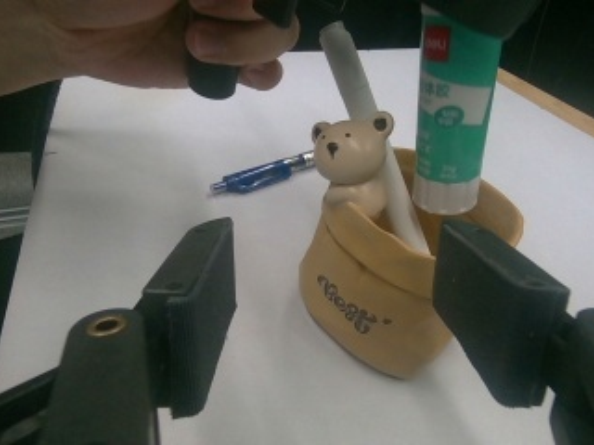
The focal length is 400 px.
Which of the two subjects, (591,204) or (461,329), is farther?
(591,204)

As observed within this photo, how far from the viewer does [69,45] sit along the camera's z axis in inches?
7.10

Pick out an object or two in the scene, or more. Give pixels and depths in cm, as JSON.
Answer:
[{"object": "blue pen", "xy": [266, 171], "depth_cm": 28.8}, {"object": "white pen", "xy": [359, 84], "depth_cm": 17.0}, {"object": "tan pouch-shaped holder", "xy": [392, 299], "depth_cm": 15.4}, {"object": "small bear", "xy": [349, 162], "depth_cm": 14.5}]

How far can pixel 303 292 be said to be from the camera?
0.659 ft

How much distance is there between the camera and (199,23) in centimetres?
16.9

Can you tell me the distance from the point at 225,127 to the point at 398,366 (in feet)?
0.820

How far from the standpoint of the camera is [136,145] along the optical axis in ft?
1.022

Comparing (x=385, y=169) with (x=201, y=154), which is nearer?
(x=385, y=169)

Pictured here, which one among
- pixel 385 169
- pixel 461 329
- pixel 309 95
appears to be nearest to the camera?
pixel 461 329

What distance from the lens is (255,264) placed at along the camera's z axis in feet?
0.758

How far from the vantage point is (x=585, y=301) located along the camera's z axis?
23.4 centimetres

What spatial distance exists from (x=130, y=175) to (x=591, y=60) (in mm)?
1504

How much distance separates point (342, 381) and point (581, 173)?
0.306m

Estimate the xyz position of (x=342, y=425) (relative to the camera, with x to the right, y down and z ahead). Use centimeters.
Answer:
(1.9, 8.4, 16.7)

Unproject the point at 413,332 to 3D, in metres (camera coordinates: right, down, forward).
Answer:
(0.046, 0.044, 0.161)

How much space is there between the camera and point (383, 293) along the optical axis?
15.5cm

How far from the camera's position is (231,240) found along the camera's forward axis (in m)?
0.096

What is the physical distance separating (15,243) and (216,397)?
29.9cm
